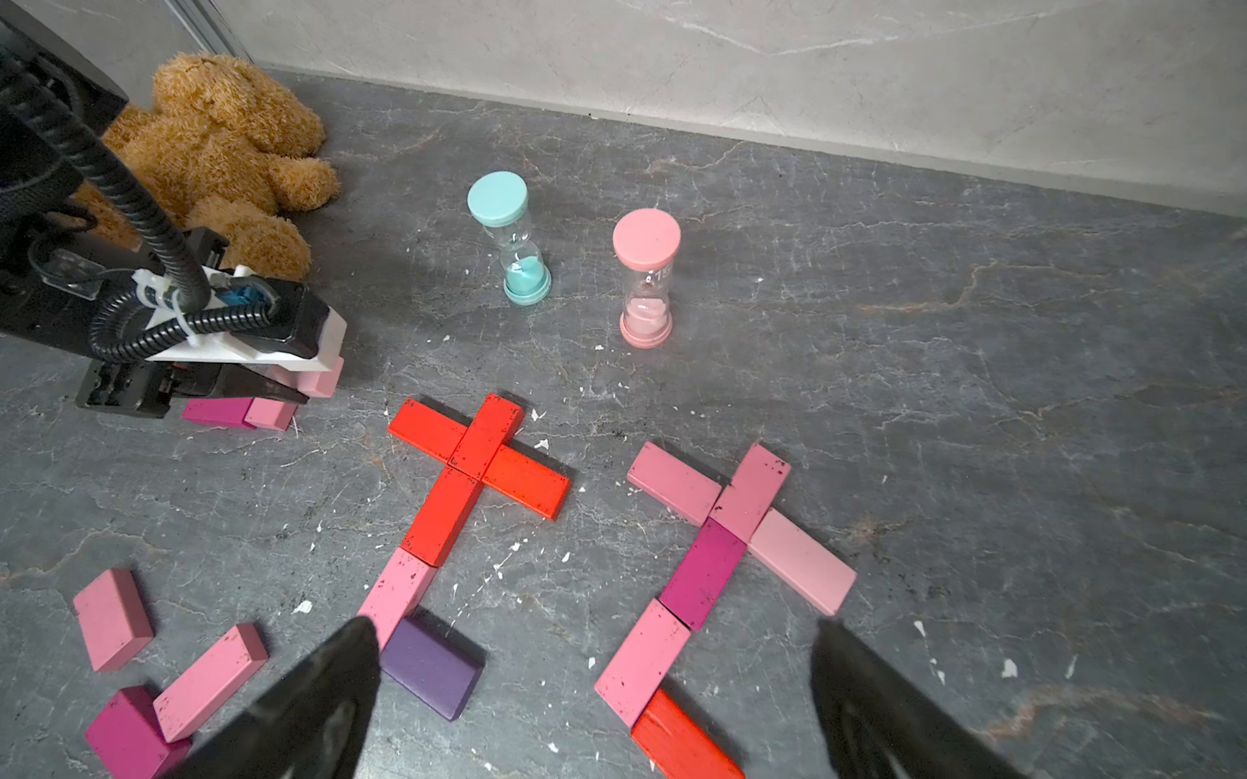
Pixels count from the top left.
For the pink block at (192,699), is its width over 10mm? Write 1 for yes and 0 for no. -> 1
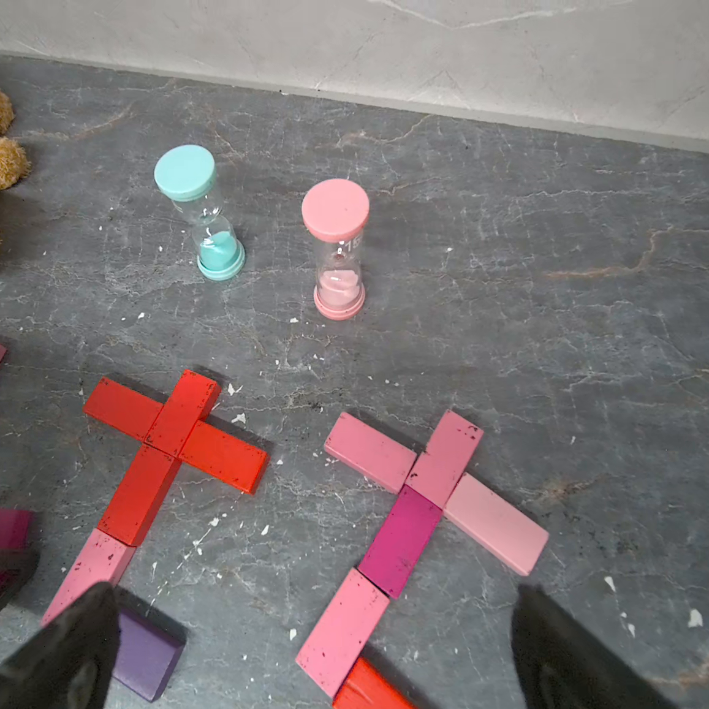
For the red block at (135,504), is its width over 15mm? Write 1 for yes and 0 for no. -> 1
